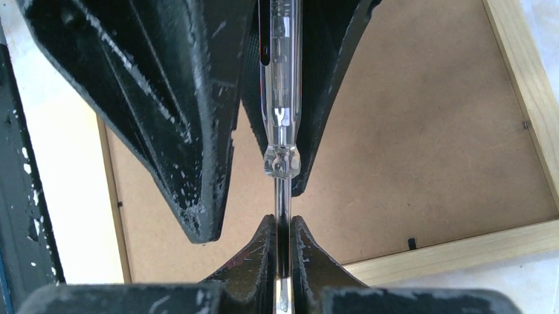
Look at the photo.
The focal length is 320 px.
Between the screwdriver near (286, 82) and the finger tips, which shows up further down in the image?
the finger tips
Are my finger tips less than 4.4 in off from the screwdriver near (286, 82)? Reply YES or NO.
YES
